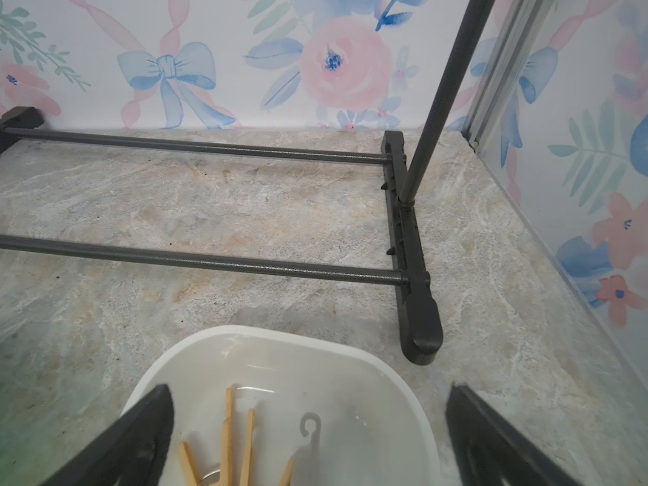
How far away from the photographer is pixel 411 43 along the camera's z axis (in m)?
0.426

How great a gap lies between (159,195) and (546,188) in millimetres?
507

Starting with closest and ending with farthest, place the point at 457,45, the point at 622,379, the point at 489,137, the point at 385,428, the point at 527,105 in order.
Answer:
the point at 385,428
the point at 457,45
the point at 622,379
the point at 527,105
the point at 489,137

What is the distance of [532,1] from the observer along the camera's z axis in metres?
0.379

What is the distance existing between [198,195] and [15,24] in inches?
13.66

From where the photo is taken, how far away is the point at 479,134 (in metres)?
0.492

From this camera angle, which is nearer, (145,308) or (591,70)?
(145,308)

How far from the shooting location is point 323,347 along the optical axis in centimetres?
17.7

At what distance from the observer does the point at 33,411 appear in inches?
8.04

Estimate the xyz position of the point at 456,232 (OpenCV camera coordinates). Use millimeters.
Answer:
(154, -12, 340)

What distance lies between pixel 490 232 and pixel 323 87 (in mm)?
322

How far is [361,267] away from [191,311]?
0.555 feet

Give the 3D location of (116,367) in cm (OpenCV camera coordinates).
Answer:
(-16.8, 9.3, 22.7)

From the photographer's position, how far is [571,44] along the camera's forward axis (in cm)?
35.0

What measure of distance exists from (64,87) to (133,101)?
0.099m

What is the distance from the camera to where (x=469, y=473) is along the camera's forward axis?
8.5 cm

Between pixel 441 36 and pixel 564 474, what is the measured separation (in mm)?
503

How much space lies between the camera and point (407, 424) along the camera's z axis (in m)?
0.160

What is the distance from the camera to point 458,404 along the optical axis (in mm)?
90

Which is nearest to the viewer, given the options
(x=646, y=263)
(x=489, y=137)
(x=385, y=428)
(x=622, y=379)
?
(x=385, y=428)

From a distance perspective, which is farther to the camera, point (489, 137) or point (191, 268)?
point (489, 137)

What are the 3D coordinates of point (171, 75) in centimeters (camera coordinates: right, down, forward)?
(-23.8, -24.2, 43.4)

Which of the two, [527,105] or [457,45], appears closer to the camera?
[457,45]
